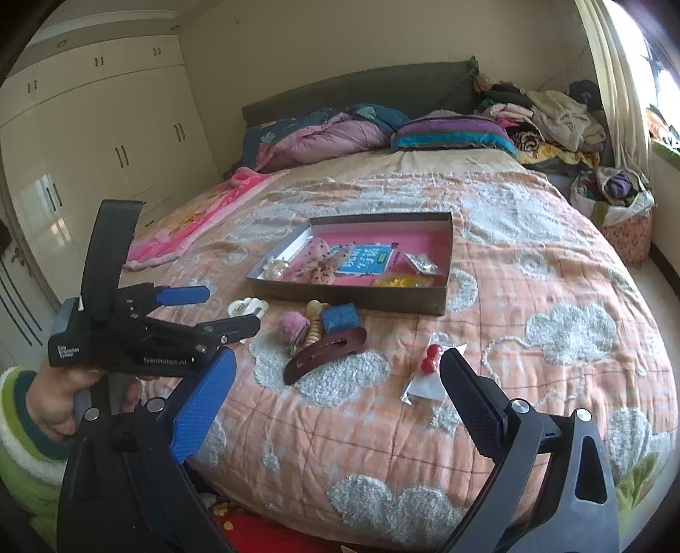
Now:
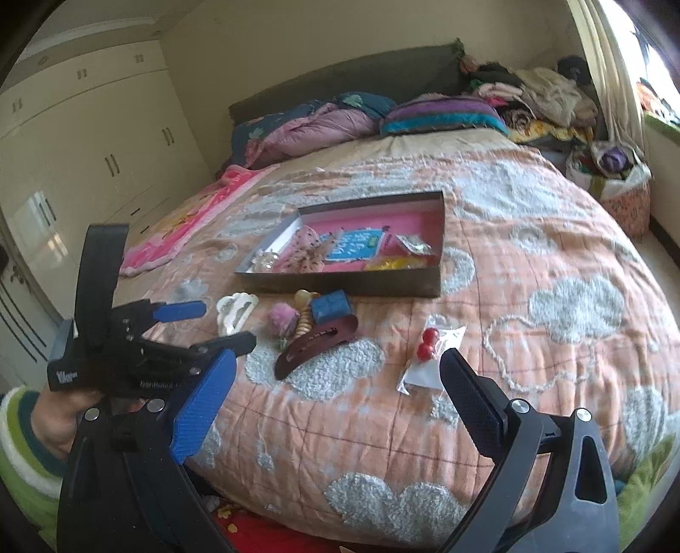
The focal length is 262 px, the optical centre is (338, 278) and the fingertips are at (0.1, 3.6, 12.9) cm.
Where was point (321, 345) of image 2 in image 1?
[330, 354]
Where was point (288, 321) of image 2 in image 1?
[299, 329]
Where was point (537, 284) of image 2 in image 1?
[535, 308]
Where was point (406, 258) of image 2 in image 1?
[414, 277]
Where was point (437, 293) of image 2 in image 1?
[441, 312]
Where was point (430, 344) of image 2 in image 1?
[433, 359]
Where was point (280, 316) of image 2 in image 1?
[291, 324]
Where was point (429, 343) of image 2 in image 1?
[432, 357]
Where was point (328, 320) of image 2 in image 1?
[338, 331]
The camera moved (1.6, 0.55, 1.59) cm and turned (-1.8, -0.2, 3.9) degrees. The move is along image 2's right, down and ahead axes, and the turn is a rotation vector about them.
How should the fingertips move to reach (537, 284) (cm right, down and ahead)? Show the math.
Same point in image 1: (535, 308)
Lens distortion: too large to triangulate
Depth ≈ 24.0 cm
Right of the camera ≈ 23.3 cm
Down from the camera ≈ 0.7 cm
Offset = (right, down, depth) - fingertips = (23.3, 0.7, 24.0) - (0.1, 3.6, 12.9) = (23.2, -2.9, 11.1) cm
If I closed now, would that point be between the fingertips? no
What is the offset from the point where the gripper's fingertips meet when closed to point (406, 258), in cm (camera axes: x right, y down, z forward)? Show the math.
Same point in image 1: (414, 277)
Lens distortion: small
With the camera's turn undone = (414, 277) rotated by (1.8, 0.2, -3.9) degrees = (415, 264)
Shift in x = 415 - 406 = 9 px, too small to triangulate
Depth ≈ 31.9 cm
Right of the camera ≈ 8.5 cm
Down from the camera ≈ -2.5 cm
Offset = (right, down, depth) - fingertips = (8.5, -2.5, 31.9) - (0.1, 3.6, 12.9) = (8.4, -6.1, 19.0) cm
If I closed now, would that point be between the fingertips? no
